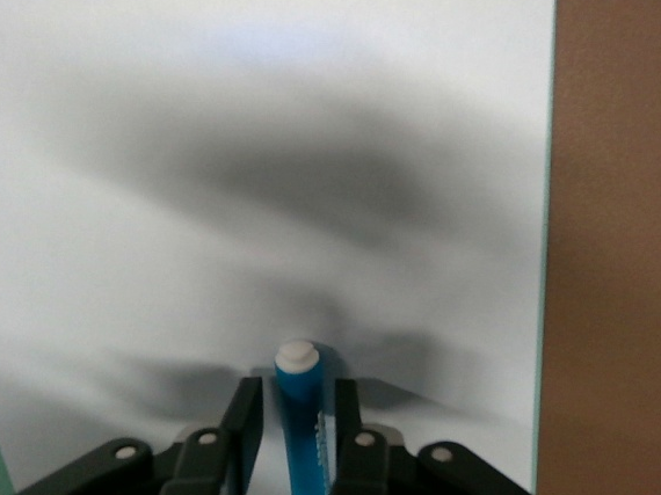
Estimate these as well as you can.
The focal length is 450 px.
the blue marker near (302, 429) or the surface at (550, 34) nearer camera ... the surface at (550, 34)
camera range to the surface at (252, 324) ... 160 mm
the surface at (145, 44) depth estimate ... 133 mm
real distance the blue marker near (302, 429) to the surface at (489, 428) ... 72 mm
